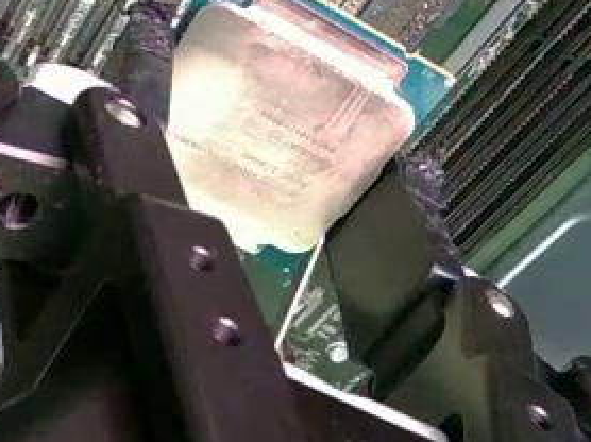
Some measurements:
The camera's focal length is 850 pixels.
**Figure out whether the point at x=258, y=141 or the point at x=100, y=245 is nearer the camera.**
point at x=100, y=245

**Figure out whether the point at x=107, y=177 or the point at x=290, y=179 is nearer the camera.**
point at x=107, y=177

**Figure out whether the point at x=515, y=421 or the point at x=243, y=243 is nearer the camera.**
point at x=515, y=421

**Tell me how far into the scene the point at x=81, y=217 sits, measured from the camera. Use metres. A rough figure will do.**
0.10

